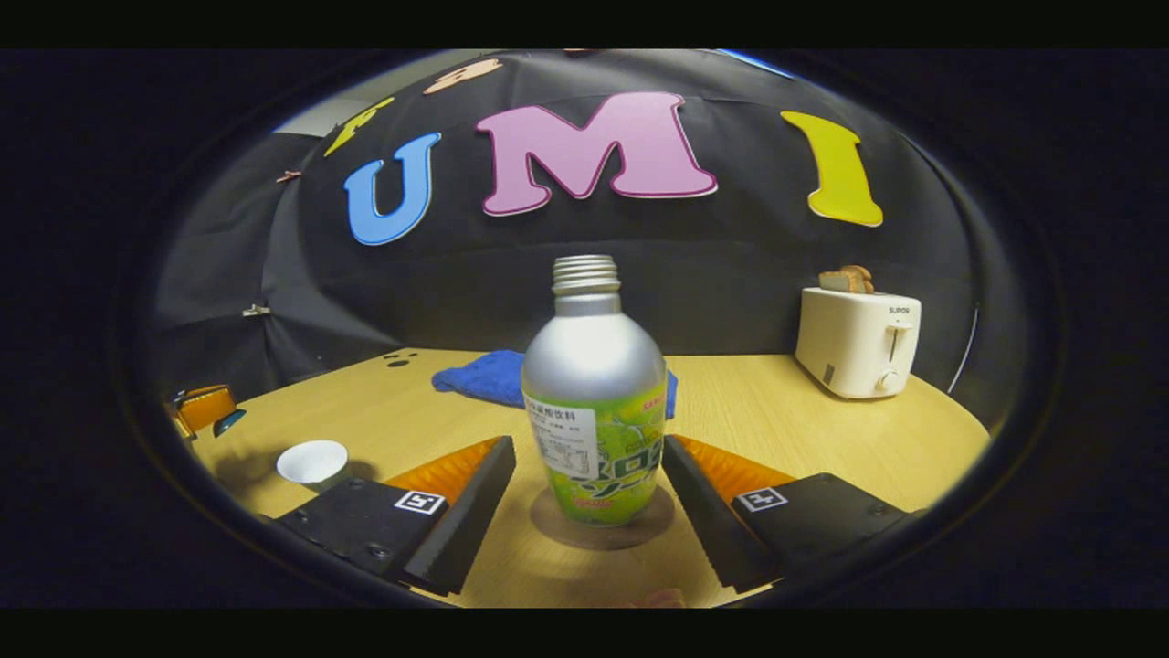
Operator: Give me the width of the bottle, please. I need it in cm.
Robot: 5.6 centimeters.
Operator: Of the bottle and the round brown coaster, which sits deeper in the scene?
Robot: The round brown coaster.
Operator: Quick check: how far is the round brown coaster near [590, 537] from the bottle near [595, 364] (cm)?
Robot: 12.1 centimeters.
